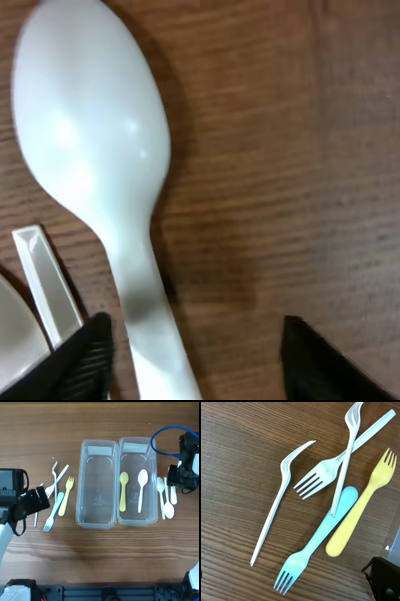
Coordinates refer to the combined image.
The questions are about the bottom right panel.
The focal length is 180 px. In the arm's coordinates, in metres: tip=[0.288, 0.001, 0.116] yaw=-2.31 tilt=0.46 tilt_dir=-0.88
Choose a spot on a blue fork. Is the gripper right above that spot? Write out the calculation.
Blue fork: at (316, 540)
Spot straight below the gripper: (278, 528)
Error right in the picture ≈ 0.047 m
Error up in the picture ≈ -0.015 m
Picture right, in the arm's axes = (cos(yaw), sin(yaw)) = (cos(-2.31), sin(-2.31)) = (-0.674, -0.739)
Picture up, in the arm's axes = (-sin(yaw), cos(yaw)) = (0.739, -0.674)
Move = error right × picture right + error up × picture up = 0.047 × (-0.674, -0.739) + (-0.015) × (0.739, -0.674) = (-0.043, -0.025) m
New position = tip + move = (0.288, 0.001) + (-0.043, -0.025) = (0.245, -0.024) m
Distance to move = √((-0.043)² + (-0.025)²) = 0.050 m
Lined up (within 0.02 m)? 0.050 ≥ 0.02, so no
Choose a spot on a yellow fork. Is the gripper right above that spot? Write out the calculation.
Yellow fork: at (361, 504)
Spot straight below the gripper: (278, 528)
Error right in the picture ≈ 0.106 m
Error up in the picture ≈ 0.030 m
Picture right, in the arm's axes = (cos(yaw), sin(yaw)) = (cos(-2.31), sin(-2.31)) = (-0.674, -0.739)
Picture up, in the arm's axes = (-sin(yaw), cos(yaw)) = (0.739, -0.674)
Move = error right × picture right + error up × picture up = 0.106 × (-0.674, -0.739) + 0.030 × (0.739, -0.674) = (-0.049, -0.099) m
New position = tip + move = (0.288, 0.001) + (-0.049, -0.099) = (0.239, -0.098) m
Distance to move = √((-0.049)² + (-0.099)²) = 0.110 m
Lined up (within 0.02 m)? 0.110 ≥ 0.02, so no
